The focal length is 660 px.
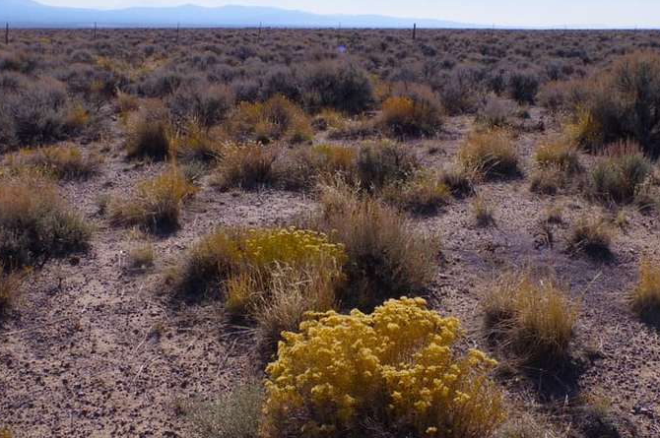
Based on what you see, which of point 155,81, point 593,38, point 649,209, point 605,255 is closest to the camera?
point 605,255

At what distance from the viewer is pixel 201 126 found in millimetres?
11093

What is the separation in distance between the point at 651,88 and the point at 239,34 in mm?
36361

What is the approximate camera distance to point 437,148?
10.4 m

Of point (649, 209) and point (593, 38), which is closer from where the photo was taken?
point (649, 209)

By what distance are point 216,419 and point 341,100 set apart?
11.3 metres

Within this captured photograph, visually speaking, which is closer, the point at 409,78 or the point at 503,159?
the point at 503,159

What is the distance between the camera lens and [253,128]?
11.1m

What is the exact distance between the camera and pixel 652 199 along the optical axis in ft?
24.2

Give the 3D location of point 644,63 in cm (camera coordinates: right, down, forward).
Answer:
(527, -261, 1082)

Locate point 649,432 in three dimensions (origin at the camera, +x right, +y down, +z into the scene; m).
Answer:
(1.78, 1.19, 3.66)

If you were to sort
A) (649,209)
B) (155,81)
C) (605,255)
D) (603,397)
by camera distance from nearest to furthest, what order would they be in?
(603,397)
(605,255)
(649,209)
(155,81)

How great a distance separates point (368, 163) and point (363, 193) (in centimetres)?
118

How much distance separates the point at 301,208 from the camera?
24.6ft

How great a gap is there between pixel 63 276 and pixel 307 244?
223cm

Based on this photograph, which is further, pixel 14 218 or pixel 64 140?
pixel 64 140

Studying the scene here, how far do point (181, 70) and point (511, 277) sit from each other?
48.3 ft

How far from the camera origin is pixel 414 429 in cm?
328

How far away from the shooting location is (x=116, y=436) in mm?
3742

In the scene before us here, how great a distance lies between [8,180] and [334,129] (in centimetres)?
548

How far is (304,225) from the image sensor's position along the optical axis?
628cm

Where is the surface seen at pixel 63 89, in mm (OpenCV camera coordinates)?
(-5637, -2764, 13952)

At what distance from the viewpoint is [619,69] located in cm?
1139
